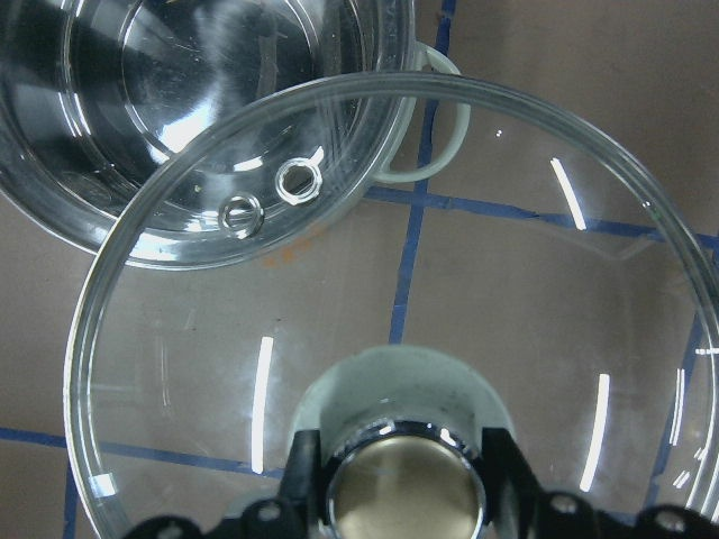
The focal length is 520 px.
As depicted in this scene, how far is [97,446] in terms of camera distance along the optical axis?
0.20 meters

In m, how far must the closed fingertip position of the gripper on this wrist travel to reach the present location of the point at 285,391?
0.27

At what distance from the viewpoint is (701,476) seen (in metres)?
0.20

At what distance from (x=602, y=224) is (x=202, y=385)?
0.34 meters

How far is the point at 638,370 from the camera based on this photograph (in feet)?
1.36

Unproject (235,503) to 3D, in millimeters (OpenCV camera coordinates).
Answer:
(-96, 177, 395)

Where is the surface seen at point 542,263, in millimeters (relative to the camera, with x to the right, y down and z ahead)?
(139, -5, 403)

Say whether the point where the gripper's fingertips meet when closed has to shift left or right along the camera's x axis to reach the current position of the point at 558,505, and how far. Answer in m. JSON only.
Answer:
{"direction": "right", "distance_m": 0.029}

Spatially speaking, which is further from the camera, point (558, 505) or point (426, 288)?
point (426, 288)

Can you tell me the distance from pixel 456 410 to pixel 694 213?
0.35 metres

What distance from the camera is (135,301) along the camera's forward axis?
397mm

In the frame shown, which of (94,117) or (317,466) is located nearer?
(317,466)

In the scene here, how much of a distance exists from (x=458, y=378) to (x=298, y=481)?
0.183 ft

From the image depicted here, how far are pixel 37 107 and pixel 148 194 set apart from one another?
0.18 meters

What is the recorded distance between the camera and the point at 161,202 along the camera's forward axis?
18.9 centimetres

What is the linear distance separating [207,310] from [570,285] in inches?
11.14

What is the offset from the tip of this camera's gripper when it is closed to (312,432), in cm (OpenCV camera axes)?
(-2.6, -1.0, -0.8)

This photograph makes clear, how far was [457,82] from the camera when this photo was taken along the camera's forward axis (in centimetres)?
17.9

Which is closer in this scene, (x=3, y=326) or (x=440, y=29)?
(x=440, y=29)

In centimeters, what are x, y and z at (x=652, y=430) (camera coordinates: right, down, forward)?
(23.6, 13.1, 42.3)

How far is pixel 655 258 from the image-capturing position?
0.40 meters

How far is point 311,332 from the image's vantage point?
41.3 centimetres

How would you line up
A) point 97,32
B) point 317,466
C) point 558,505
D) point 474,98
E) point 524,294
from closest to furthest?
point 558,505 < point 317,466 < point 474,98 < point 97,32 < point 524,294

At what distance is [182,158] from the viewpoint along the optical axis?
0.602 ft

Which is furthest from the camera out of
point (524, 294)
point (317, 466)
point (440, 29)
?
point (524, 294)

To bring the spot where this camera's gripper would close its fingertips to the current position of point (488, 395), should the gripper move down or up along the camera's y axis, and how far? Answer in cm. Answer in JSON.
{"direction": "up", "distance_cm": 2.0}

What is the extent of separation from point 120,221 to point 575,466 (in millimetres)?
398
